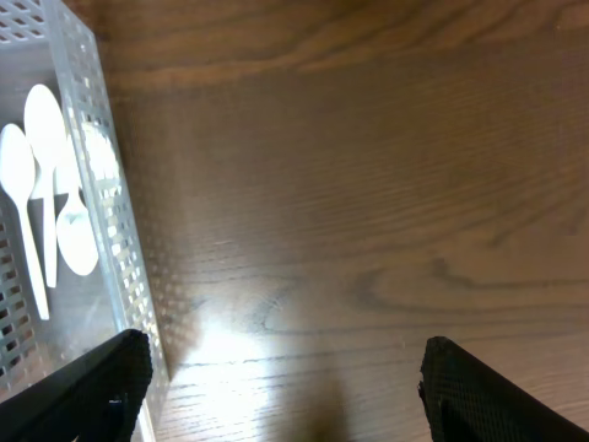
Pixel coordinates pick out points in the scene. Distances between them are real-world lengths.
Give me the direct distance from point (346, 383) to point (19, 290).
Roughly 0.30m.

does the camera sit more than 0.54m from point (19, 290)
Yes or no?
No.

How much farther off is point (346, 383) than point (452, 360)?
Roughly 0.29m.

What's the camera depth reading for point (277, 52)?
Roughly 0.33m.

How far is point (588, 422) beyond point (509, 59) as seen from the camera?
Roughly 0.05m.

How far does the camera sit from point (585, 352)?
Roughly 0.39m.

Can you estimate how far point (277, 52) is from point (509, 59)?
Roughly 0.20m.

